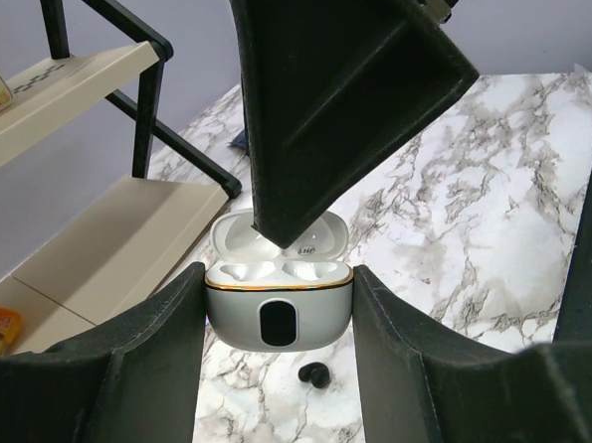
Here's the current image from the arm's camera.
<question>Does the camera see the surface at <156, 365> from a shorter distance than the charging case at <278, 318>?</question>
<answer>yes</answer>
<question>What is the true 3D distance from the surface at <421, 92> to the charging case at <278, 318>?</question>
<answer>3.2 inches</answer>
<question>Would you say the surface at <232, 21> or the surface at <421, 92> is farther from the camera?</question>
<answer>the surface at <232, 21></answer>
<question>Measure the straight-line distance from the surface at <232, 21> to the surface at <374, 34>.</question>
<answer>35.5 inches</answer>
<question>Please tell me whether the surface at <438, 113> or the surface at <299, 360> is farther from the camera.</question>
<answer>the surface at <299, 360></answer>
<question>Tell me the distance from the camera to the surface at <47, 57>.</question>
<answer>23.9 inches</answer>
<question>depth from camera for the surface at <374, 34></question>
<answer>3.9 inches</answer>
